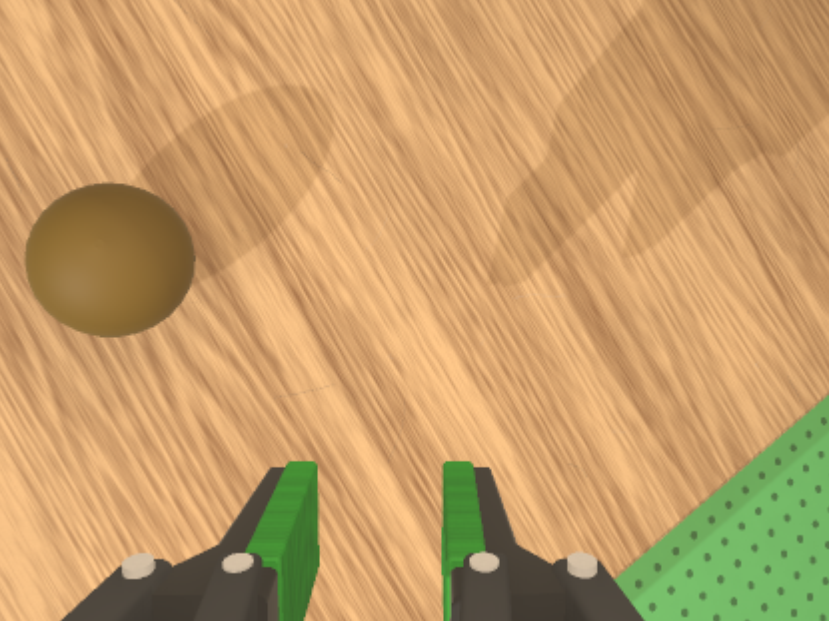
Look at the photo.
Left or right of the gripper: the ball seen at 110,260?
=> Left.
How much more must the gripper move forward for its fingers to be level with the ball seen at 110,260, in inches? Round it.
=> 1 inch.
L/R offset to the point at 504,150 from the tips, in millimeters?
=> 36 millimeters right.
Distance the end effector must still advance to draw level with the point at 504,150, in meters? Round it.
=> 0.10 meters.
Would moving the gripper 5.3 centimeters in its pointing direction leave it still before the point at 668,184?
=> Yes.
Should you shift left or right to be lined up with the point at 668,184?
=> Right.
